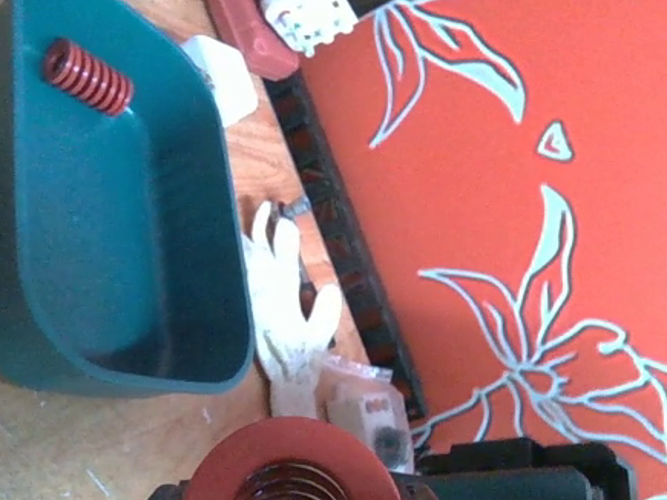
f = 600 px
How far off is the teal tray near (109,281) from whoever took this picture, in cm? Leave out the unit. 37.3
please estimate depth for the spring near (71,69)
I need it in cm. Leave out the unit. 37.0
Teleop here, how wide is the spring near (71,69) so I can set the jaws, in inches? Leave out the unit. 1.1
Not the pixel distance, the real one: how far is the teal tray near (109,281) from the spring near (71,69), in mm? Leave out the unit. 134
